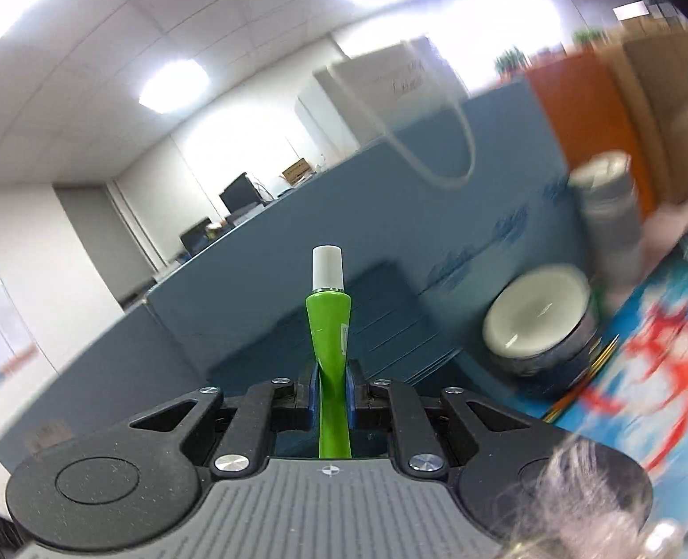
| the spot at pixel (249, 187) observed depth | 11.5 feet |
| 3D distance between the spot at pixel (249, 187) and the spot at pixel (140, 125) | 4.9 feet |
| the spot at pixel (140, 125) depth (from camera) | 9.2 feet |
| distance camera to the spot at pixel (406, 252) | 0.9 feet |
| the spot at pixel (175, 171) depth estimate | 11.7 feet |
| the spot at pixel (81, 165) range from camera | 8.3 feet |
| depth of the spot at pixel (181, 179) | 11.8 feet |
